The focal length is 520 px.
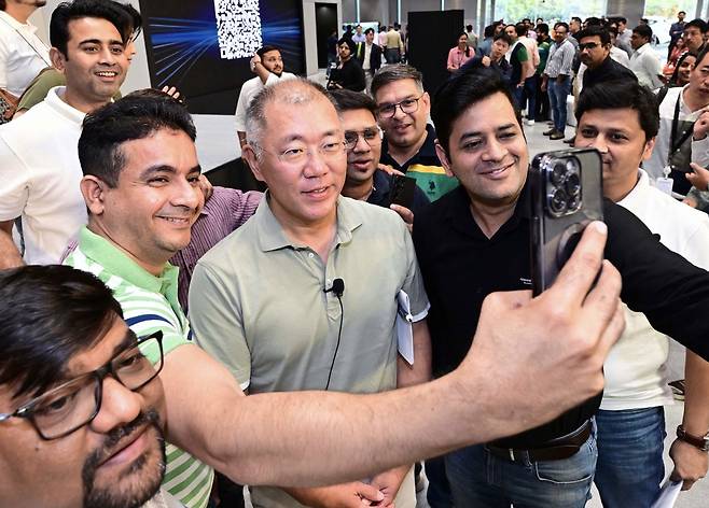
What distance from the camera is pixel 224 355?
1.22 metres

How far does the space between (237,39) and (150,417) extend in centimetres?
1133

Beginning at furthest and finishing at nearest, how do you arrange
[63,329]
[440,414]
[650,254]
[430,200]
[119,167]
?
[430,200], [119,167], [650,254], [63,329], [440,414]

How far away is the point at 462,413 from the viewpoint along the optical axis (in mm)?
546

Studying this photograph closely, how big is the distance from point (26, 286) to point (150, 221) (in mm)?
526

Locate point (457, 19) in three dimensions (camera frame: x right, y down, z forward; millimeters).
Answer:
(2057, -4685, 10492)

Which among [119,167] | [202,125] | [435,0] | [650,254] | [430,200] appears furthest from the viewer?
[435,0]

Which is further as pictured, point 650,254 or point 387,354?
point 387,354

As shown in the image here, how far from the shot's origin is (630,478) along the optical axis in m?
1.47

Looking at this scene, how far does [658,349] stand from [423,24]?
34.5ft

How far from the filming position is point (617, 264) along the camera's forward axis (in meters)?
1.05

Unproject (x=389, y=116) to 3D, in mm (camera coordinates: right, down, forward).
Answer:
(165, -649, 2480)

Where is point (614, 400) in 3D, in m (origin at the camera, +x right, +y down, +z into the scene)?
(0.70, 0.40, 1.41)

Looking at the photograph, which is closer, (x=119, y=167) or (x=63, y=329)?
(x=63, y=329)

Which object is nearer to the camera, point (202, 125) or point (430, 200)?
point (430, 200)

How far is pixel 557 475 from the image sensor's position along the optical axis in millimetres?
1315

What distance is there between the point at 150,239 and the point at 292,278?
0.36m

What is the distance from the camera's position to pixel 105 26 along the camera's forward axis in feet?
6.93

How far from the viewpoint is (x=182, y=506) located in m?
1.06

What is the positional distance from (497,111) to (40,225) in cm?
159

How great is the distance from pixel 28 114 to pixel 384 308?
148 cm

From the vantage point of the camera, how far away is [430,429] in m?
0.56

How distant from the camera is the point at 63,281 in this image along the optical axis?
0.81 meters
